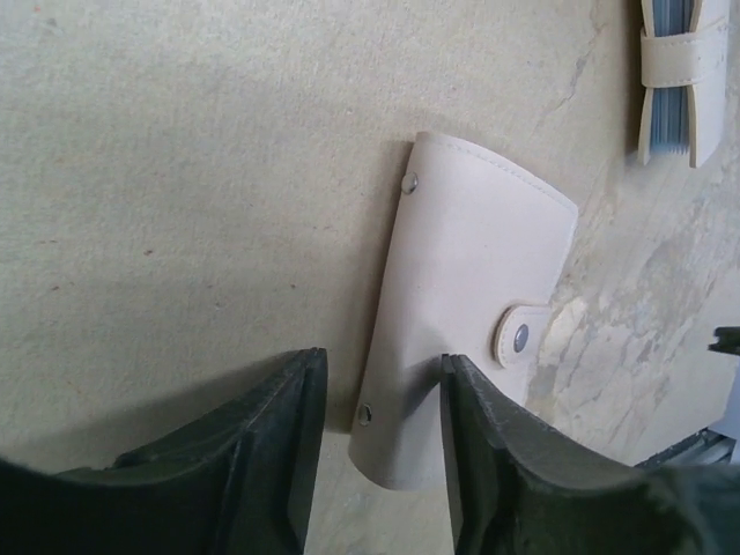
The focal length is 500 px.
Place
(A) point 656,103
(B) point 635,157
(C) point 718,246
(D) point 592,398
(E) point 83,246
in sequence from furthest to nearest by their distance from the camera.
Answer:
(C) point 718,246 > (D) point 592,398 > (B) point 635,157 > (A) point 656,103 > (E) point 83,246

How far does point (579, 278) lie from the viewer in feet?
0.815

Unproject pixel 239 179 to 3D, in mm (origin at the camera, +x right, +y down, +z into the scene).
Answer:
(-33, -25, 129)

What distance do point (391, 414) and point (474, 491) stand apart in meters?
0.072

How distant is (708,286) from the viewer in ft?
1.249

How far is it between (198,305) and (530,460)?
0.302 ft

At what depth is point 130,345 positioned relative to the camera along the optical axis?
12.3 cm

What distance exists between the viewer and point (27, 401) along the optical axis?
0.112m

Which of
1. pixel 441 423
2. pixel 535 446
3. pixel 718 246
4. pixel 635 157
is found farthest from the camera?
pixel 718 246

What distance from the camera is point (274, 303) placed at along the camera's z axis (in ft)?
0.472

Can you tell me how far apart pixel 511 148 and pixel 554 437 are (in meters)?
0.137

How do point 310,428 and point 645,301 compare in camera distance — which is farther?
point 645,301

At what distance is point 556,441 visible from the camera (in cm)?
8.0

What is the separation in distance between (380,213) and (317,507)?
0.337ft

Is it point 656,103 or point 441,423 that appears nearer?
point 441,423

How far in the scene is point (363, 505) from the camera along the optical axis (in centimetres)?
18.7

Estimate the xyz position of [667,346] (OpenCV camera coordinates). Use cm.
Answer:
(22.2, 5.1, 35.4)

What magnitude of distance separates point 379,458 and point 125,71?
0.401 feet

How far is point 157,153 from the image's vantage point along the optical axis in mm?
116

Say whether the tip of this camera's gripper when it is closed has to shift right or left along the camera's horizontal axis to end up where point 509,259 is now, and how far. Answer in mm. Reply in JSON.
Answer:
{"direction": "right", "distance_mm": 42}

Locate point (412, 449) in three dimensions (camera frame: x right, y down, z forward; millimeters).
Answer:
(13, 53, 154)

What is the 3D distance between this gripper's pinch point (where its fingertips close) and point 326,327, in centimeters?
2.1

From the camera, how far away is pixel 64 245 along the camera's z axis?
0.110 m

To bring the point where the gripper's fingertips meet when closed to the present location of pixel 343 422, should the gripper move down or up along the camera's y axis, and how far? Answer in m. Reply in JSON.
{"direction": "down", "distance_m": 0.024}

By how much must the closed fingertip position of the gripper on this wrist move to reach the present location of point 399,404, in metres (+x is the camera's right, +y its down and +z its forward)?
(0.005, 0.013, 0.002)

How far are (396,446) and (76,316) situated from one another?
0.304 ft

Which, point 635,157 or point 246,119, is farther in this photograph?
point 635,157
